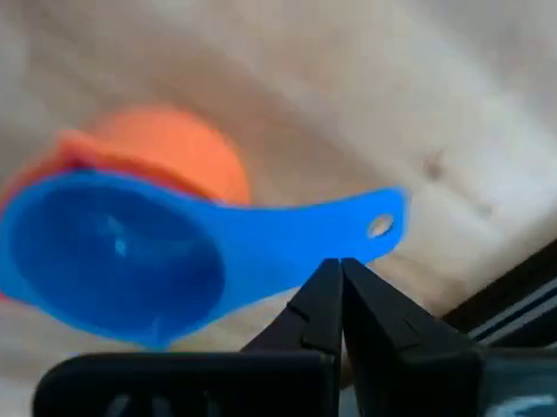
depth at point (4, 30) (cm):
15
point (503, 28) observed depth (cm):
14
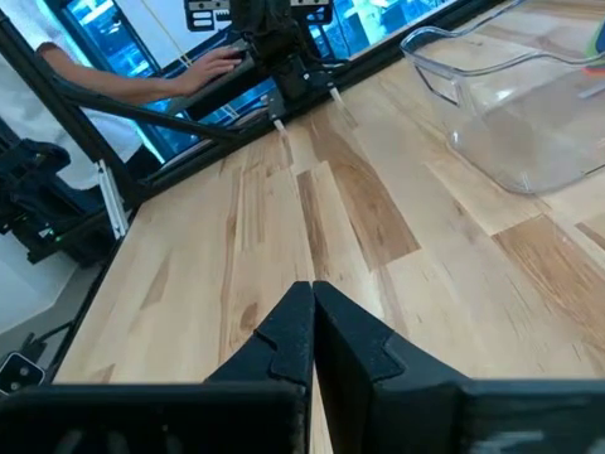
depth at point (9, 318) (cm):
304
point (475, 197) observed depth (cm):
34
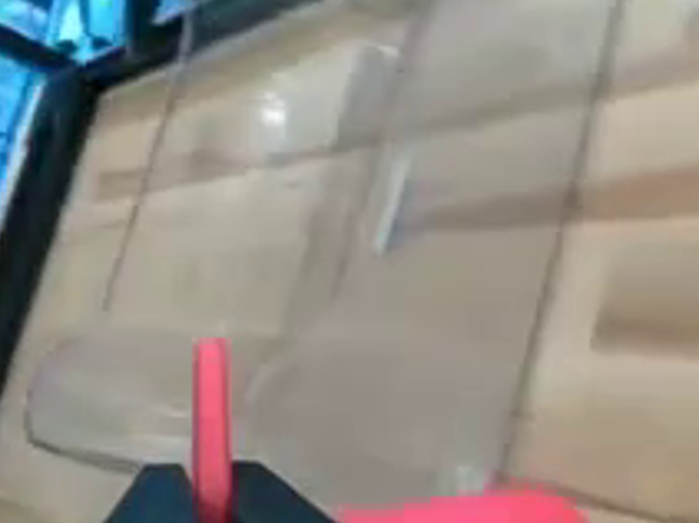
depth at point (240, 147) (cm):
59
point (163, 170) observed depth (cm):
67
